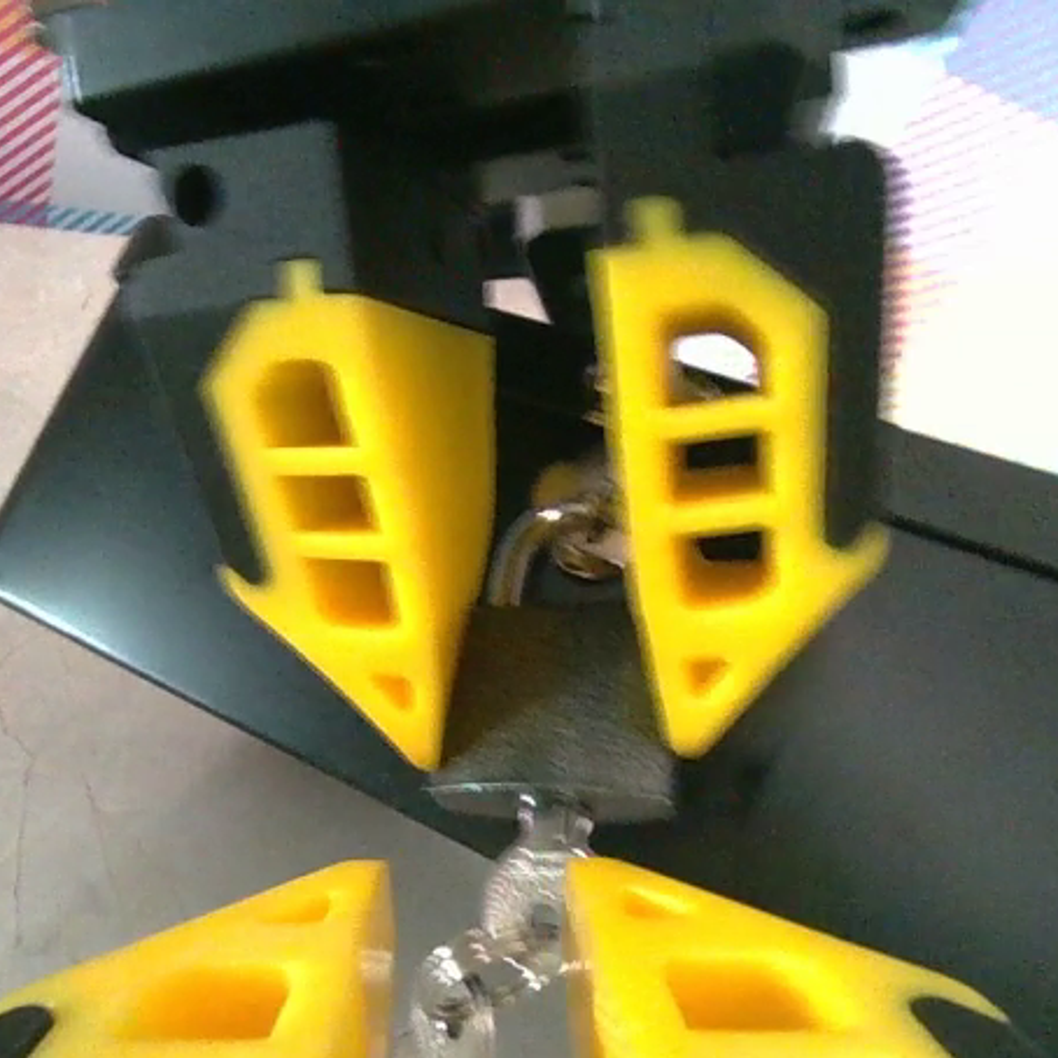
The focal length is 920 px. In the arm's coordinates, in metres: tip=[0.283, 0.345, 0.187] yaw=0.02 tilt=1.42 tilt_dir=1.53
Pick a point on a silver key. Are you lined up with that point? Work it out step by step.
Silver key: at (532, 875)
Going straight down, the gripper lands at: (428, 979)
Offset right in the picture ~ 0.010 m
Offset up in the picture ~ 0.013 m
Picture right, in the arm's axes = (cos(yaw), sin(yaw)) = (cos(0.02), sin(0.02)) = (1.000, 0.020)
Picture up, in the arm's axes = (-sin(yaw), cos(yaw)) = (-0.020, 1.000)
Move = offset right * picture right + offset up * picture up = 0.010 * (1.000, 0.020) + 0.013 * (-0.020, 1.000) = (0.010, 0.013) m
Target = tip + move = (0.283, 0.345) + (0.010, 0.013) = (0.293, 0.358) m
Length of the move = sqrt(0.010**2 + 0.013**2) = 0.016 m
Lined up (within 0.02 m)? 0.016 < 0.02, so yes
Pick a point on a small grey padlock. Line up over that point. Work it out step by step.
Small grey padlock: at (560, 681)
Going straight down, the gripper lands at: (428, 979)
Offset right in the picture ~ 0.010 m
Offset up in the picture ~ 0.031 m
Picture right, in the arm's axes = (cos(yaw), sin(yaw)) = (cos(0.02), sin(0.02)) = (1.000, 0.020)
Picture up, in the arm's axes = (-sin(yaw), cos(yaw)) = (-0.020, 1.000)
Move = offset right * picture right + offset up * picture up = 0.010 * (1.000, 0.020) + 0.031 * (-0.020, 1.000) = (0.009, 0.031) m
Target = tip + move = (0.283, 0.345) + (0.009, 0.031) = (0.292, 0.376) m
Length of the move = sqrt(0.009**2 + 0.031**2) = 0.032 m
Lined up before the move (within 0.02 m)? 0.032 >= 0.02, so no
